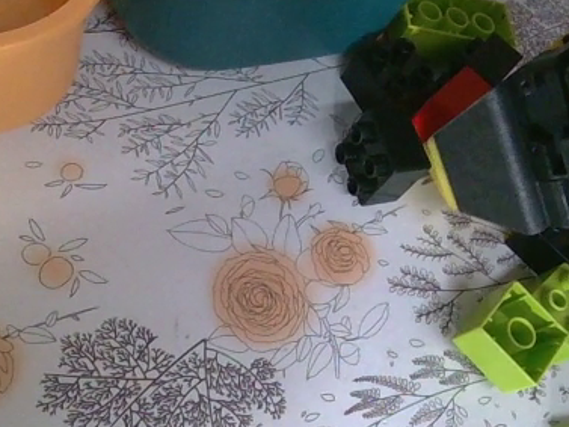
1. Gust hitting the green lego at (512, 340) on its centre-facing side: would it move right or left in the photo?
right
2. Would the left arm have the shorter reach to the green lego at (512, 340), if arms stood at the photo's left and right edges?
no
